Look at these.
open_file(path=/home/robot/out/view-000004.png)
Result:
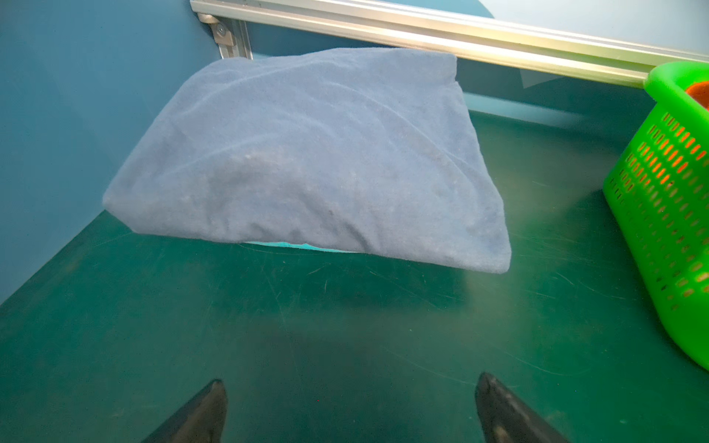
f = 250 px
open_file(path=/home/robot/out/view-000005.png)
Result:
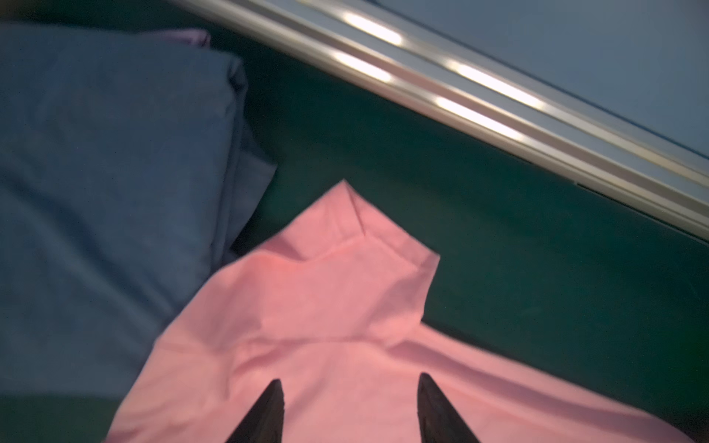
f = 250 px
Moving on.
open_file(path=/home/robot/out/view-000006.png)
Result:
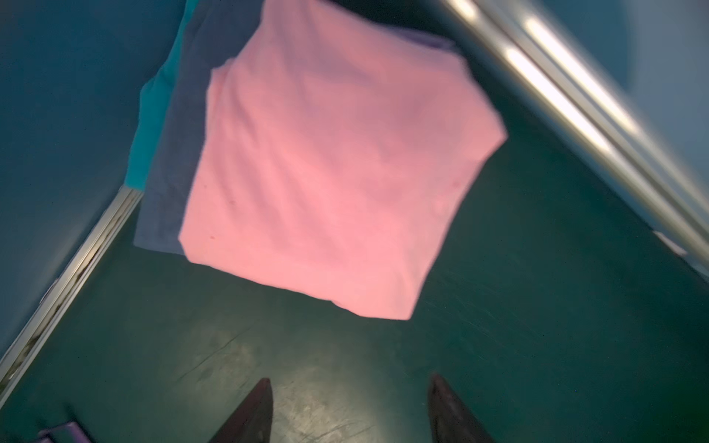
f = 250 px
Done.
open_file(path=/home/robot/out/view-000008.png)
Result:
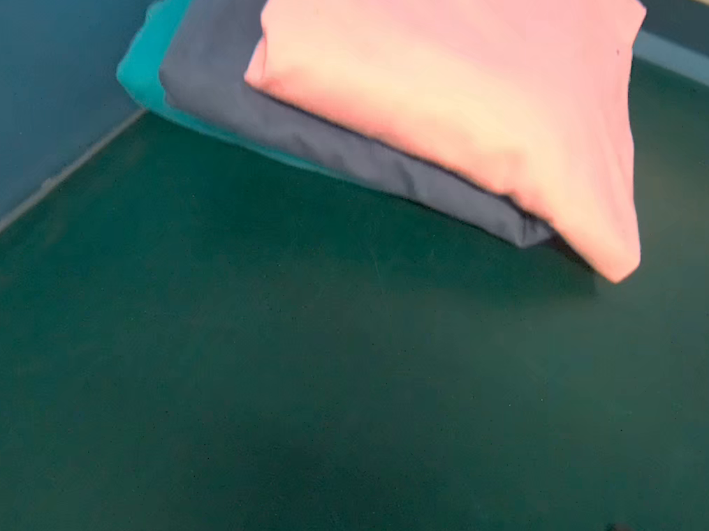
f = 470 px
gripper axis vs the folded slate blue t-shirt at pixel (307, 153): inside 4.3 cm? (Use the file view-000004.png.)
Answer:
no
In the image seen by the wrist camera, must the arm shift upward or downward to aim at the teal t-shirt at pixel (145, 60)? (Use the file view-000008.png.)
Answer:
In the picture, up.
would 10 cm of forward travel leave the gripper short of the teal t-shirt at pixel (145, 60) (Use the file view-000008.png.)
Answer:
yes
